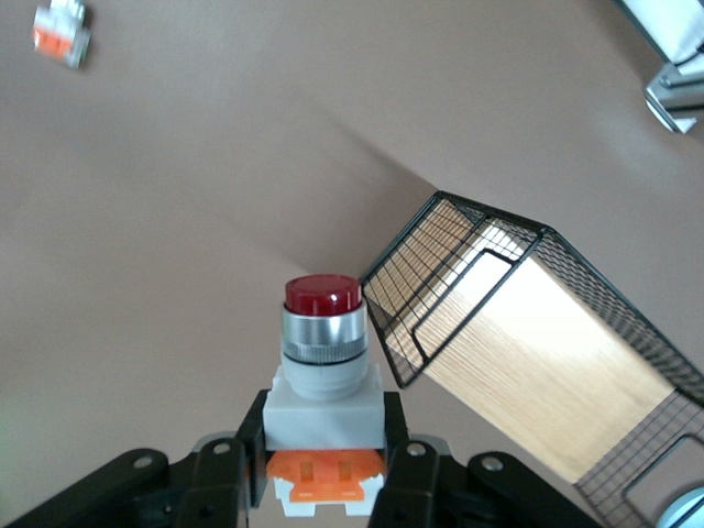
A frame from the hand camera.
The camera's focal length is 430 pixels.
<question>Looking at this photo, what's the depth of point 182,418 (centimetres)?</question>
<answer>57.1</answer>
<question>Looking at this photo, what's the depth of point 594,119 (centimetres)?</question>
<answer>52.2</answer>
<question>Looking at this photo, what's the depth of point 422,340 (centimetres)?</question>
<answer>39.7</answer>
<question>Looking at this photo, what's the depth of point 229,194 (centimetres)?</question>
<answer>50.1</answer>
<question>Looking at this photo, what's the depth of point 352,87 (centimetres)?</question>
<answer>48.3</answer>
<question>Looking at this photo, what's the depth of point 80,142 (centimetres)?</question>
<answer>46.9</answer>
